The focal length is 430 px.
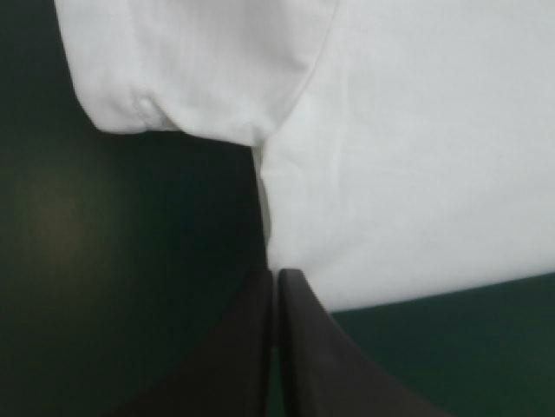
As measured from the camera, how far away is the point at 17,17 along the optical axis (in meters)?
0.16

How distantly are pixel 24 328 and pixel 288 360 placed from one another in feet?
0.43

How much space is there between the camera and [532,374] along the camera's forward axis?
0.644 feet

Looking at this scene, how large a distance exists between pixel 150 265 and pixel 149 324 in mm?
25

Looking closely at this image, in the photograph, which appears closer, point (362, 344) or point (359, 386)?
point (359, 386)

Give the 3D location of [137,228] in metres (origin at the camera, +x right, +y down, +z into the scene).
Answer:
(-0.054, 0.016, 0.171)

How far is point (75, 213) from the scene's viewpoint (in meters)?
0.17

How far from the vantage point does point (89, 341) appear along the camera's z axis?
17.5 centimetres

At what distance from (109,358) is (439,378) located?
142 millimetres

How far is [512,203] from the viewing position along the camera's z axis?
17.9cm

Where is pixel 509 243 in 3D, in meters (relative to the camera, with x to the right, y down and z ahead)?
(0.098, 0.024, 0.181)

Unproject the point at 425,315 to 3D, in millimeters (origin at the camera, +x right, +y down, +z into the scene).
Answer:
(66, 56, 187)

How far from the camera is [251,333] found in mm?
84

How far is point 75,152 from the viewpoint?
0.17 metres

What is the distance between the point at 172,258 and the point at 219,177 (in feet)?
0.12

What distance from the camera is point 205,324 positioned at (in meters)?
0.18

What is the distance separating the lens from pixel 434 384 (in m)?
0.19

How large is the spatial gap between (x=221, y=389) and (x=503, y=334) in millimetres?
172

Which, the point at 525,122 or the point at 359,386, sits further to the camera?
the point at 525,122

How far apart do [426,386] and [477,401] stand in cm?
2.6
